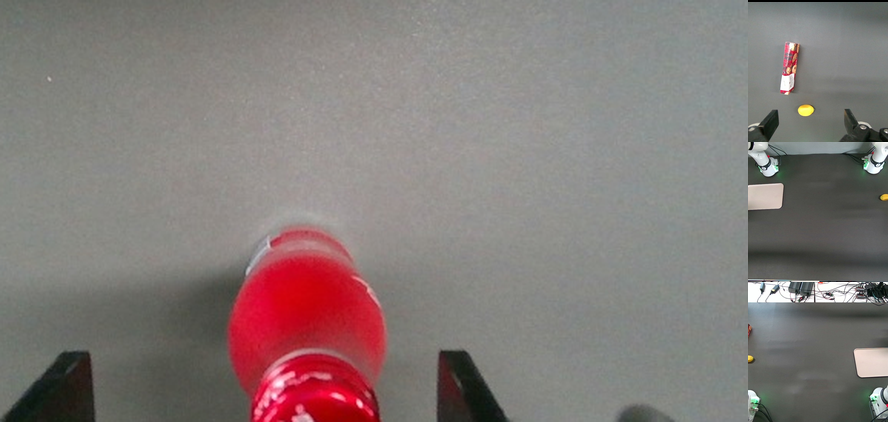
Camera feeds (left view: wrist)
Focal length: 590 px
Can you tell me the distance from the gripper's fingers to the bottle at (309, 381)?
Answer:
~4.6 centimetres.
